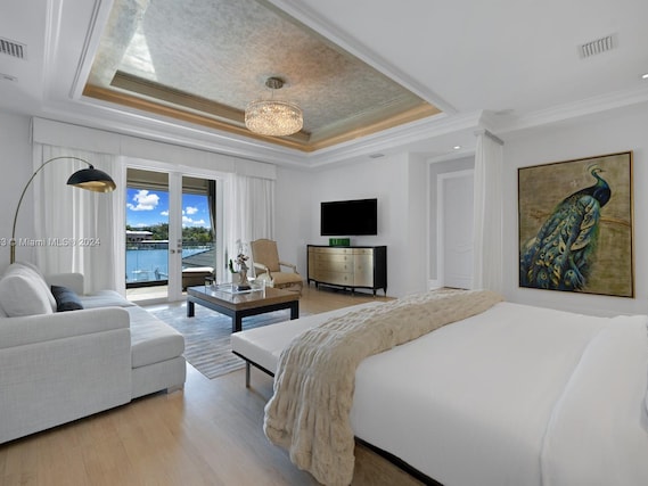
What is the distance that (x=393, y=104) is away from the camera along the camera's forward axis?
4408mm

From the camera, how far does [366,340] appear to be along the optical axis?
148 centimetres

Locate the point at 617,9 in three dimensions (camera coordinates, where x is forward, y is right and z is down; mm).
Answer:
(2284, 2058, -1638)

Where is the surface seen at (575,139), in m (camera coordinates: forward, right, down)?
(4.17, 3.22, -1.33)

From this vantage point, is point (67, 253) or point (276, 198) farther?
point (276, 198)

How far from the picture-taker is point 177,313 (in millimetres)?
4325

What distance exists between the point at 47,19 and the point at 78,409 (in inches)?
99.3

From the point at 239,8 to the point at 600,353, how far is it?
10.4 ft

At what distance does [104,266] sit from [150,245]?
0.88 metres

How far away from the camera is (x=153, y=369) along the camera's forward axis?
2113 millimetres

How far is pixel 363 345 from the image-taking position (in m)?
1.45

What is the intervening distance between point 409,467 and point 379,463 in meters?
0.46

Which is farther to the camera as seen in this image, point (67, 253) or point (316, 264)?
point (316, 264)

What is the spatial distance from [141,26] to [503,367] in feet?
11.8

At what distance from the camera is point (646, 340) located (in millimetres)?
1544

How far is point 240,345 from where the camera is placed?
2.11 metres

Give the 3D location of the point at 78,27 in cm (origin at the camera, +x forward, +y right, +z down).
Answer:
(240, -187, -163)

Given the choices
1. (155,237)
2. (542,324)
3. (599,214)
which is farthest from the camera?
(155,237)

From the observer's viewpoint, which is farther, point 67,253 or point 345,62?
point 67,253

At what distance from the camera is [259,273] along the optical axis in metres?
5.56

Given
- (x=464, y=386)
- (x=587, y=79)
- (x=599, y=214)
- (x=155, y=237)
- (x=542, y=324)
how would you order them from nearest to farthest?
(x=464, y=386), (x=542, y=324), (x=587, y=79), (x=599, y=214), (x=155, y=237)

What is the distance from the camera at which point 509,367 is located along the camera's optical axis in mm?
1366

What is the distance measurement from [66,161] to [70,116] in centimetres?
57
